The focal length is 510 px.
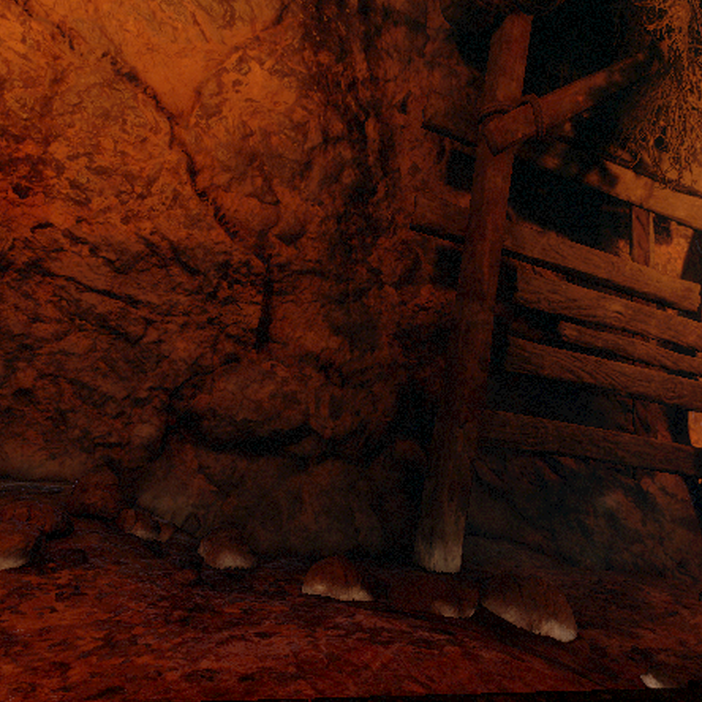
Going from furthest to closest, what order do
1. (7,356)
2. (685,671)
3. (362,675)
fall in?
(7,356) > (685,671) > (362,675)

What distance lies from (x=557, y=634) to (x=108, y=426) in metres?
2.78

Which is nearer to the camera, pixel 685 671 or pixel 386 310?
pixel 685 671

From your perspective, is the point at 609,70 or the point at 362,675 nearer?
the point at 362,675

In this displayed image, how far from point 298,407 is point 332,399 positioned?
0.81ft

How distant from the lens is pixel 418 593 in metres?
2.24

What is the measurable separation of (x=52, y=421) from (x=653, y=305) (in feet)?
14.7

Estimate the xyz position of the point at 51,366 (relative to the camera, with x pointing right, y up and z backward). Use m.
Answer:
(-1.81, -0.09, -3.07)

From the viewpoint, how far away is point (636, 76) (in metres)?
3.59

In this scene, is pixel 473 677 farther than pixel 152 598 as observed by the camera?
No

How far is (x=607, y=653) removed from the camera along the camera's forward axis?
237 centimetres

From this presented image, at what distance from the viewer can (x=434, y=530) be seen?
3078 millimetres

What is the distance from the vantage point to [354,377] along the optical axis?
11.7 ft

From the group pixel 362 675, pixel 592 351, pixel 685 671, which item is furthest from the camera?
pixel 592 351

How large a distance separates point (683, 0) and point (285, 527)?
447cm

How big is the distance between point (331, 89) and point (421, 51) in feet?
2.82

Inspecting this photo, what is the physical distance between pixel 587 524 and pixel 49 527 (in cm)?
376

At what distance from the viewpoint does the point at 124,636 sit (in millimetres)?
1542

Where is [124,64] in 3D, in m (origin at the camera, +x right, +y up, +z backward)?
(-1.44, 1.82, -3.27)

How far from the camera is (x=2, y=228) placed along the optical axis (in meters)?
2.94

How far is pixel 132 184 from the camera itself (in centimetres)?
311

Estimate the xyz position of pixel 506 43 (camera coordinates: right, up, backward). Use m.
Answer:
(1.04, 2.04, -3.41)

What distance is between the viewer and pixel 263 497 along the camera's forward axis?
314cm
